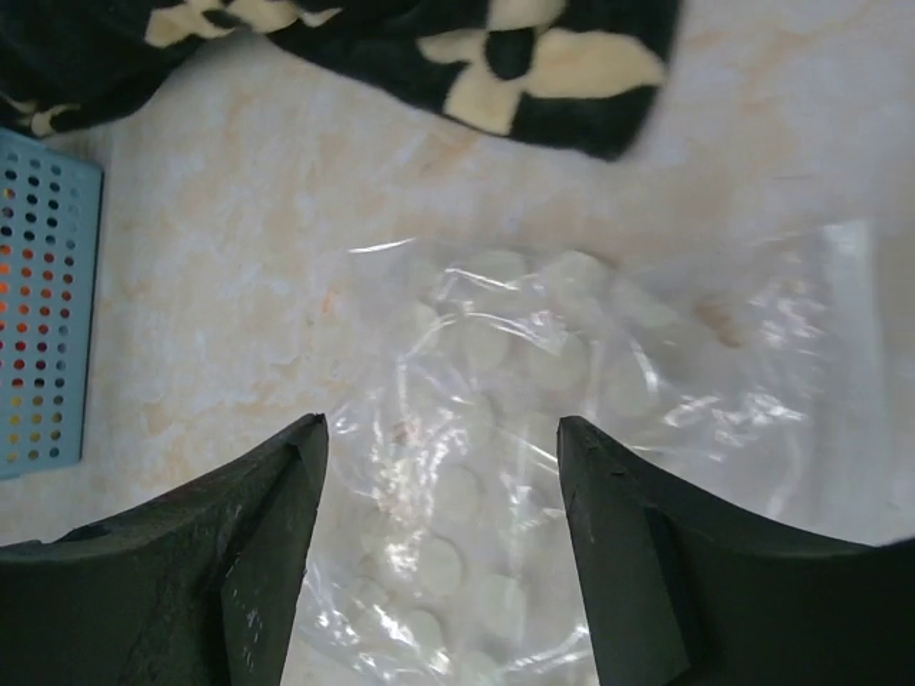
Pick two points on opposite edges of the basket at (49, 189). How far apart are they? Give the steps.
Physical size: about 26.4 cm
Edges: (51, 150), (51, 468)
Size in pixels = 468 - 150 = 318 px
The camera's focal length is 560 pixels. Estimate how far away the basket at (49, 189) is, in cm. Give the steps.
Distance = focal length * physical size / size in pixels = 560 * 26.4 / 318 = 46.5 cm
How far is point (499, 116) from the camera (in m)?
0.287
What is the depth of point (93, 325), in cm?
49.3
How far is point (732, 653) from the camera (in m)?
0.064
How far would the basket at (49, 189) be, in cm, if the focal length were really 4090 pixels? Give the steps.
Distance = focal length * physical size / size in pixels = 4090 * 26.4 / 318 = 339.5 cm
